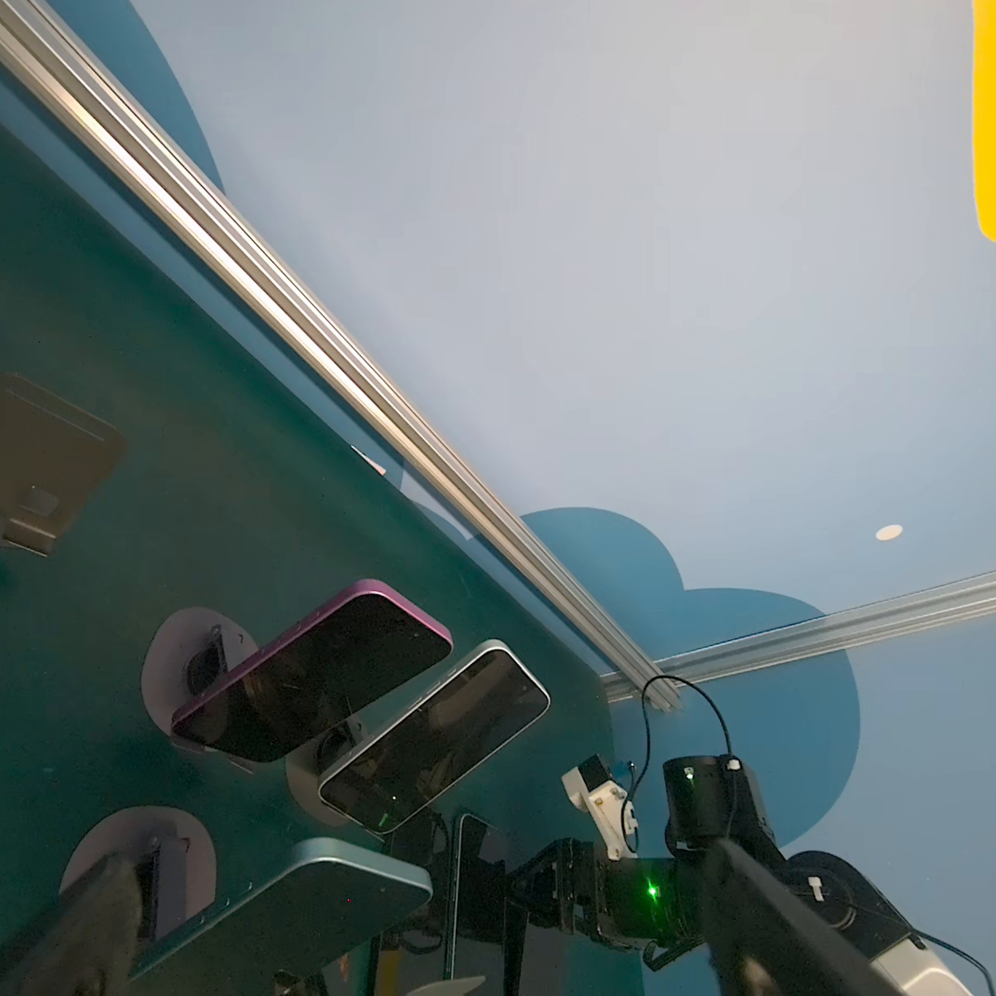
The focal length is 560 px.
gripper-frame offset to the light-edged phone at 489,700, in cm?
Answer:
It's 4 cm right, 13 cm down and 19 cm forward in the gripper's frame.
